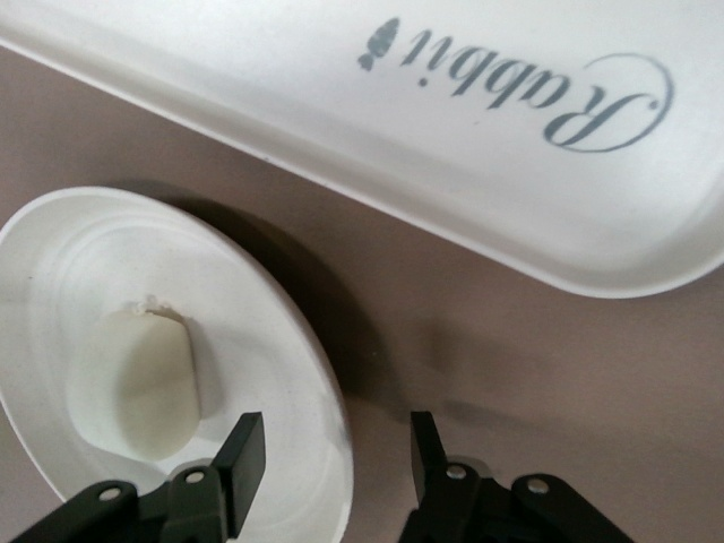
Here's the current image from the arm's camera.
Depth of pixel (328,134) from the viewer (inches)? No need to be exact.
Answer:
I'd estimate 6 in.
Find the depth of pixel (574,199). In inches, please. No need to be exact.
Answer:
Estimated at 5 in.
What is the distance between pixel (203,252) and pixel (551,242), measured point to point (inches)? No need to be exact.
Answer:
Straight line: 5 in.
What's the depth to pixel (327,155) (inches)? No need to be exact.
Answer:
Its depth is about 6 in.
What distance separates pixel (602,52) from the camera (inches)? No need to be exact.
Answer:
Depth: 5 in.
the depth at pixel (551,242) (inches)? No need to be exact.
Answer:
Somewhere near 5 in.
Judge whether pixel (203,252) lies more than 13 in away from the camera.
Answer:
no
